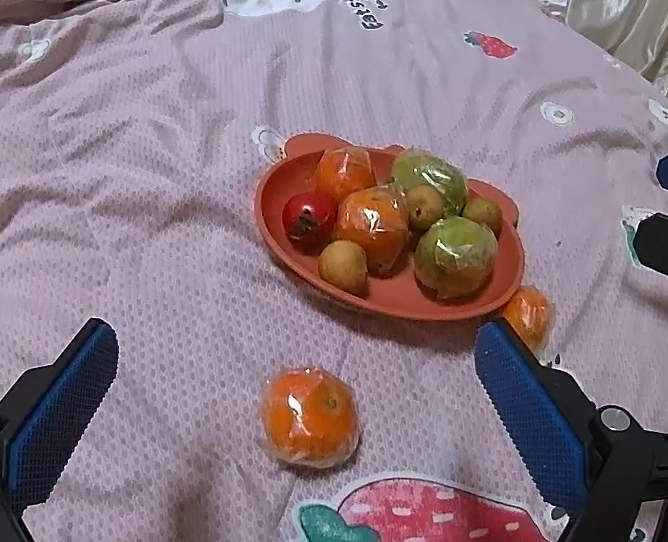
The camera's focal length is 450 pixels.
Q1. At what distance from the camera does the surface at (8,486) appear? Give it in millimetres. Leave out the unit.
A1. 53

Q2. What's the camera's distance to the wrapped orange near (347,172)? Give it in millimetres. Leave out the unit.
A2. 250

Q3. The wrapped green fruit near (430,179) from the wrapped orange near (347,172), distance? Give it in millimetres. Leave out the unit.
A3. 50

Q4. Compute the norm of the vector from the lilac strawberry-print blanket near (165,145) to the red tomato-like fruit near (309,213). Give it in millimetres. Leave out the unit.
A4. 100

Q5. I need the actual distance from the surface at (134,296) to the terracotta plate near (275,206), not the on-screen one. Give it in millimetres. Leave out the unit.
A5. 91

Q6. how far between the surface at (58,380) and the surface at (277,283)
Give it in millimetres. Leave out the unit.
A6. 151

